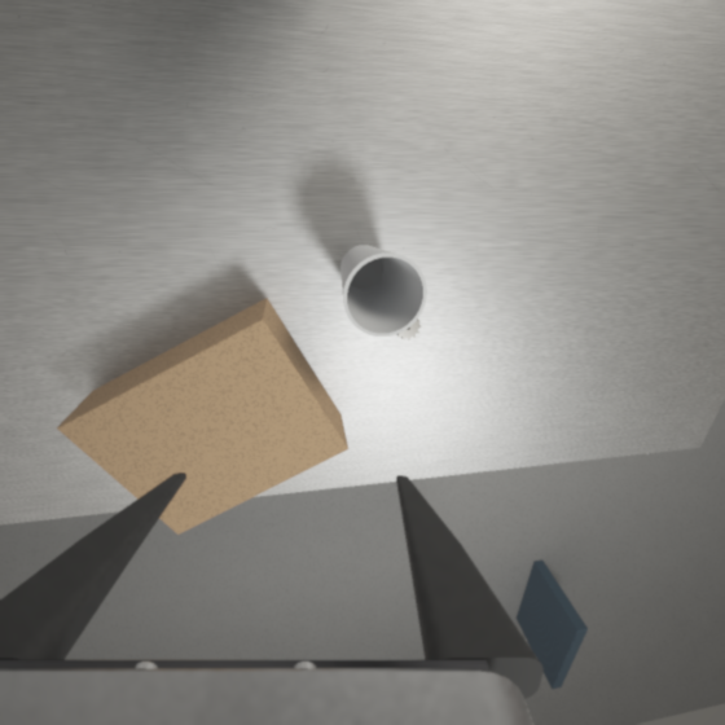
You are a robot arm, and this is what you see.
Input: What's the z-distance of the box near (x=212, y=418) from the camera?
Output: It's 14.9in away.
Input: Guess how far the cup near (x=381, y=290) is from the lens.
Output: Approximately 15.6in.
Input: nearer the camera? the spot at pixel (x=193, y=593) or the spot at pixel (x=611, y=556)
Output: That would be the spot at pixel (x=193, y=593).
Input: Which sits in front relative to the camera, the spot at pixel (x=65, y=93) or the spot at pixel (x=442, y=694)?
Output: The spot at pixel (x=442, y=694).
Input: How far from the camera would you say the spot at pixel (x=417, y=473) is?
Output: About 21.8in from the camera.
Input: From the camera, how far is the spot at pixel (x=315, y=597)?
Output: About 78.4in from the camera.
Input: Work out how far the cup near (x=381, y=290) is from the spot at pixel (x=193, y=593).
Output: Looks like 80.8in.
